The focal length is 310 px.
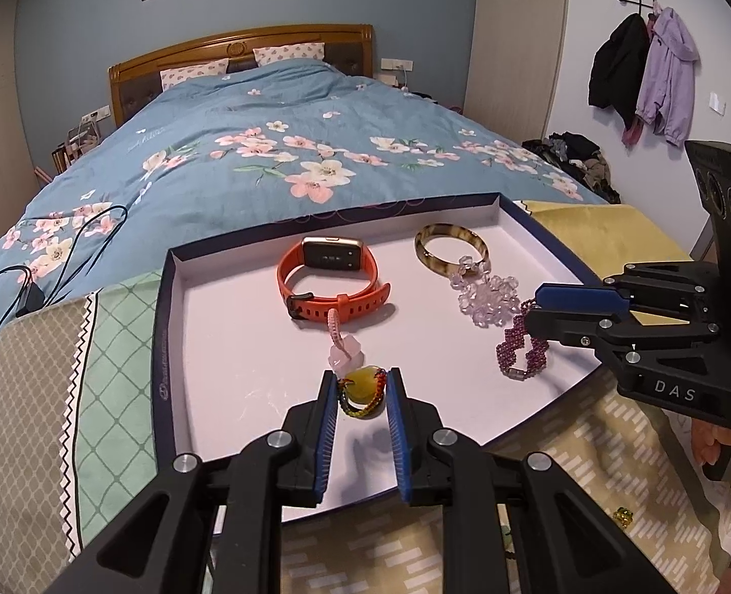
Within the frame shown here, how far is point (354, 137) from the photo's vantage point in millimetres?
757

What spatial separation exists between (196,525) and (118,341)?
0.574 feet

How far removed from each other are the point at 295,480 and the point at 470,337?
0.491 ft

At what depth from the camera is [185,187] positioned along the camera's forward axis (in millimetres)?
415

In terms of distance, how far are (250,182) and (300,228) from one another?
10.34 inches

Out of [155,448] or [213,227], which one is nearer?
[155,448]

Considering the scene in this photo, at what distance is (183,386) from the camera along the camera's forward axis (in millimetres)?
151

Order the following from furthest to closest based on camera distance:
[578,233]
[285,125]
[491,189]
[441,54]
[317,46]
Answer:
[441,54] → [317,46] → [285,125] → [491,189] → [578,233]

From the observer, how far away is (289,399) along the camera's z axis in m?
0.153

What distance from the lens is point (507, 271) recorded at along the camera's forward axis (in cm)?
23.9

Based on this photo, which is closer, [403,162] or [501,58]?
[403,162]

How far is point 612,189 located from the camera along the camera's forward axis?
119.6 cm

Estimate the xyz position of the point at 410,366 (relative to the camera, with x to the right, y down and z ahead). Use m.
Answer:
(0.026, 0.039, 0.172)

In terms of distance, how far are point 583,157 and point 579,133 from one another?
0.887 feet

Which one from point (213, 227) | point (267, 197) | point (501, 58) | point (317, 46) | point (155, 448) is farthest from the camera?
point (501, 58)

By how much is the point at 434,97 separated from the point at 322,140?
1992 millimetres

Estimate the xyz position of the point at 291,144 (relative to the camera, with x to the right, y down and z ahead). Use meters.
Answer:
(-0.164, -0.341, 0.627)

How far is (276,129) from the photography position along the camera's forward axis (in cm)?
69.5

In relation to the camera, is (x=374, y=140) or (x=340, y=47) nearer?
(x=374, y=140)

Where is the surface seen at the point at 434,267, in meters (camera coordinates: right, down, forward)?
(0.052, -0.022, 0.229)

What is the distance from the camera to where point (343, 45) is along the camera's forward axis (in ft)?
5.089

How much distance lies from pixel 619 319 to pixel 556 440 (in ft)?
0.250

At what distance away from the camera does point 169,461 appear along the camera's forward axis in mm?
99
